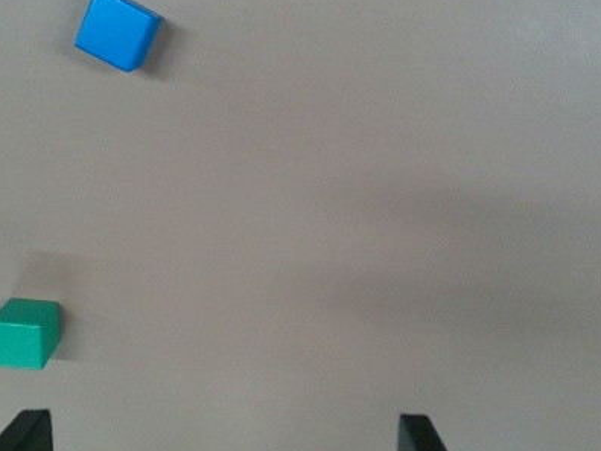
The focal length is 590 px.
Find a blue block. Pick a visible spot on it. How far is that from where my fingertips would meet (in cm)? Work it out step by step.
Where the fingertips would meet: at (231, 428), depth ≈ 16.4 cm
Blue block: at (119, 29), depth ≈ 46.6 cm
Ahead = object depth - fingertip depth = 46.6 - 16.4 = 30.2 cm
Right of the fingertips ≈ -10.9 cm
Down from the fingertips ≈ -20.6 cm
Distance = √(ahead² + right² + down²) = √(30.2² + (-10.9)² + (-20.6)²) = 38.1 cm
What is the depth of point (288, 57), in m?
0.527
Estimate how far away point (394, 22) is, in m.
0.520
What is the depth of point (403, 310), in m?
0.609
